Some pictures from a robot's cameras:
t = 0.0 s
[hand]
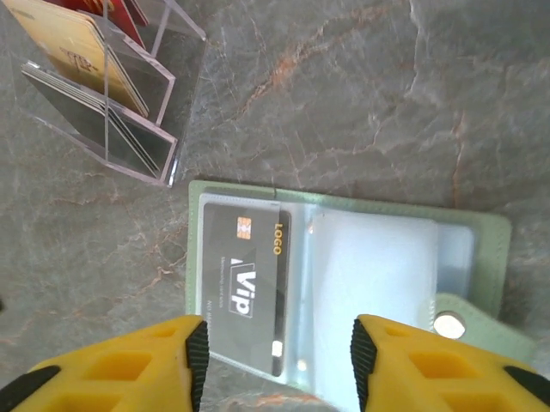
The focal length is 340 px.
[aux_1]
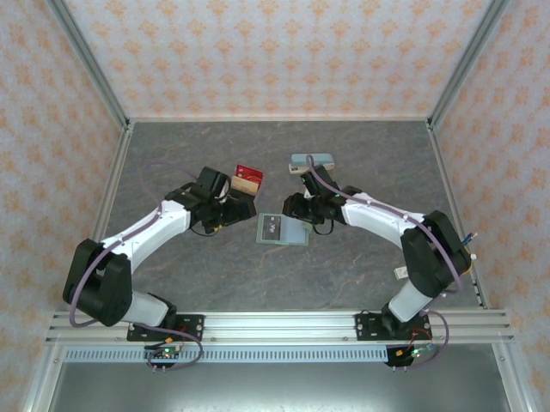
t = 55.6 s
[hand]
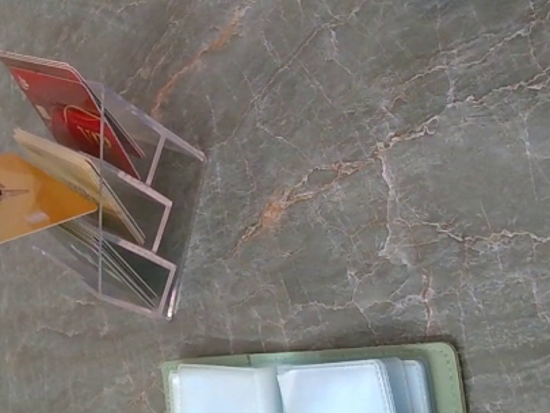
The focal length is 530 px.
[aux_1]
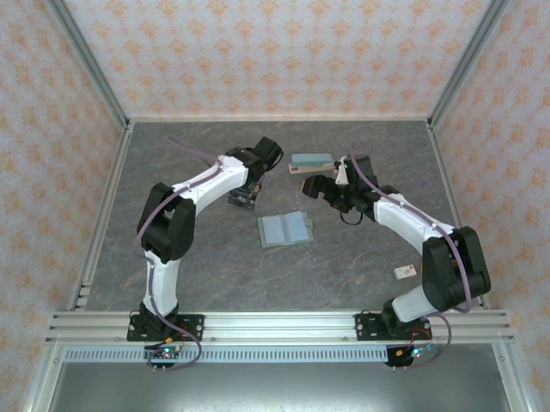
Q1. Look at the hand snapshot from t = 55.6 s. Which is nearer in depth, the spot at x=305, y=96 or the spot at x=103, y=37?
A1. spot at x=305, y=96

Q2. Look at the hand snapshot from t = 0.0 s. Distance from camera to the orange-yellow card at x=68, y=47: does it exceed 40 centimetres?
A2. No

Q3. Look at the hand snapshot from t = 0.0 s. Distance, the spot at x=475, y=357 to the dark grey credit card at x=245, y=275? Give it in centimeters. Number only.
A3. 12.5

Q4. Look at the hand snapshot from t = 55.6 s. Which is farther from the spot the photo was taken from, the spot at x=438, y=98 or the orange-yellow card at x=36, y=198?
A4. orange-yellow card at x=36, y=198

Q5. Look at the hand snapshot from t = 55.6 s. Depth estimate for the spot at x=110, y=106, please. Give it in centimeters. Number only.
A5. 24.3

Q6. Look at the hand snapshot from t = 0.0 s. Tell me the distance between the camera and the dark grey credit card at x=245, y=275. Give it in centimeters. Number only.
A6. 17.7

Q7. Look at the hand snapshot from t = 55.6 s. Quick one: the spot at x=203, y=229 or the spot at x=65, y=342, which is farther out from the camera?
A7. spot at x=65, y=342

